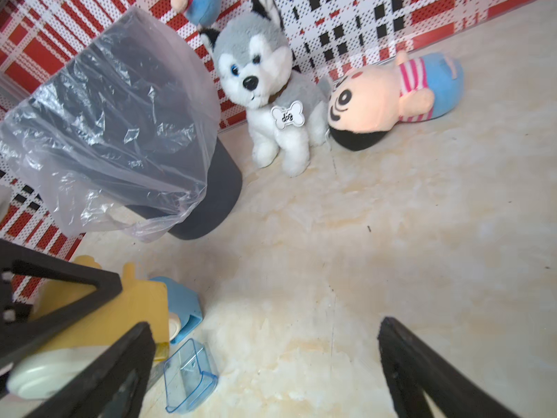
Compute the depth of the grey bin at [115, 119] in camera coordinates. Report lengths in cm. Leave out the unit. 25.1
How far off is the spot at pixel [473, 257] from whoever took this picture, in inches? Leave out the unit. 9.7
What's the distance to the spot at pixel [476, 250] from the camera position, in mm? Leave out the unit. 250
